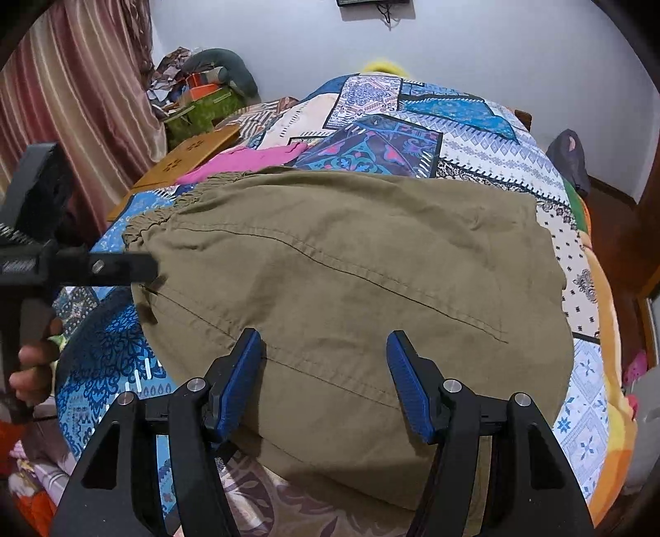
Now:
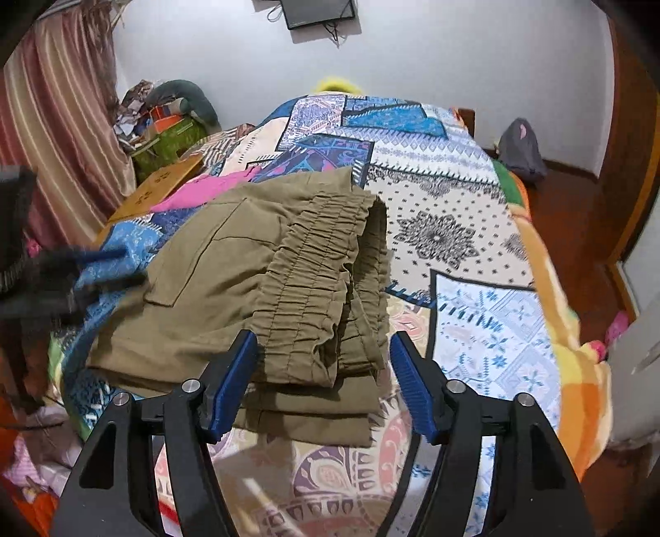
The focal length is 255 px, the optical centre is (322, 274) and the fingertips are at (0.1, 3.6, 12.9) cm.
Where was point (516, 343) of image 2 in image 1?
[580, 404]
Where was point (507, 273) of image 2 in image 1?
[577, 317]
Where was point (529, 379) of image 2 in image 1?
[584, 446]
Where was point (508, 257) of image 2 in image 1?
[579, 297]
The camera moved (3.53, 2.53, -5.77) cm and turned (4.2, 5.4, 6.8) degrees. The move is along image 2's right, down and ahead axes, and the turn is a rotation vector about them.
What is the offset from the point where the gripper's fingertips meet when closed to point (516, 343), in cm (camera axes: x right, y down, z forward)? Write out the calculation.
Match in image 1: (580, 404)
Lens distortion: too large to triangulate
Estimated depth ≈ 16.7 cm
Right of the camera ≈ 16.8 cm
Down from the camera ≈ 6.0 cm
From the fingertips = (right, down, depth) - fingertips = (16.8, 6.0, 16.7) - (0.1, 3.6, 12.9) = (16.7, 2.4, 3.8) cm
Between the fingers? no
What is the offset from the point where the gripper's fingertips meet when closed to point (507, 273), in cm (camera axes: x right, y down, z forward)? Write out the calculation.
Match in image 1: (577, 317)
Lens distortion: too large to triangulate
Estimated depth ≈ 22.7 cm
Right of the camera ≈ 20.4 cm
Down from the camera ≈ -0.1 cm
From the fingertips = (right, down, depth) - fingertips = (20.4, -0.1, 22.7) - (0.1, 3.6, 12.9) = (20.3, -3.7, 9.8) cm
Between the fingers? no
